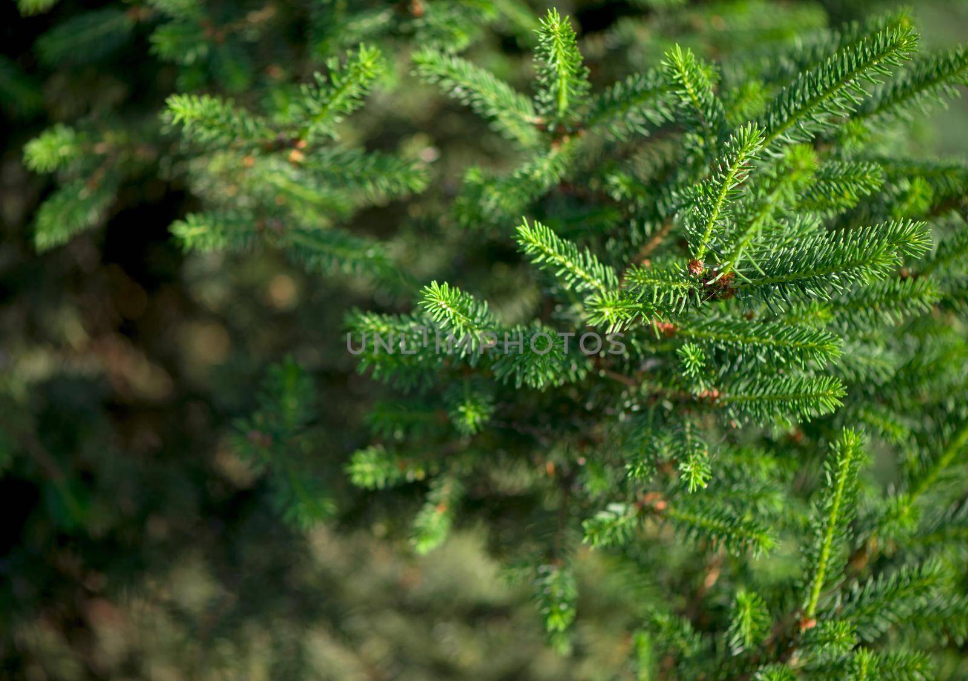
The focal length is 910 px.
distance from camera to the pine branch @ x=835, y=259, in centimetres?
about 34.5 cm
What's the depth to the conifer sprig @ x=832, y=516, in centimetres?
about 39.6 cm
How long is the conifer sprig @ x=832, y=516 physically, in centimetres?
about 8.3 cm
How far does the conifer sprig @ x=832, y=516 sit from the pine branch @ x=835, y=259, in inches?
about 4.7 in
